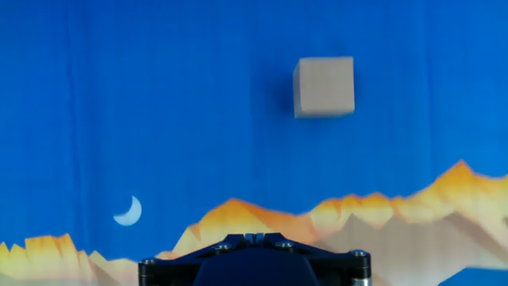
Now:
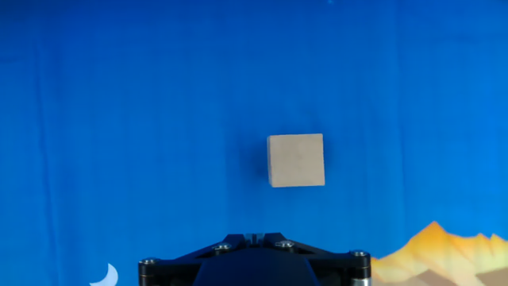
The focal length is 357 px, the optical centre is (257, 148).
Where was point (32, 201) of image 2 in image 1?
[43, 169]
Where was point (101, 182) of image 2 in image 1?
[114, 155]
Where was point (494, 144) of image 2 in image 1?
out of view
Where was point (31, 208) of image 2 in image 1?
[41, 176]
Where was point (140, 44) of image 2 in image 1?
[166, 22]
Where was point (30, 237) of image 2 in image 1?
[37, 205]
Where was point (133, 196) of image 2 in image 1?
[145, 172]
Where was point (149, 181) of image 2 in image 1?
[163, 159]
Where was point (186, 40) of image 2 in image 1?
[211, 22]
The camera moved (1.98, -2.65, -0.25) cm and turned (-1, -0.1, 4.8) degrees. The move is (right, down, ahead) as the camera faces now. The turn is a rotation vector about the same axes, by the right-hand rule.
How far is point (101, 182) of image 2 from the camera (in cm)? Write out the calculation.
In image 1: (114, 155)
Lens distortion: small
Corrected for the turn = (114, 155) rotated by (1, 0.1, -4.8) degrees = (116, 161)
Disparity in y = 161 - 182 = -21 px
Pixels from centre = 161 - 148 = 13 px
Depth = (focal length · move down - pixels from centre · move ahead) / disparity = (357 · (-2.65) - 13 · (-0.25)) / (-21) = (-946.05 - (-3.25)) / (-21) = -942.8 / (-21) = 44.9 cm
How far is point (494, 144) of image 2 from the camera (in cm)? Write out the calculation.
In image 1: out of view, so can't triangulate
Estimated depth ≈ 46.7 cm
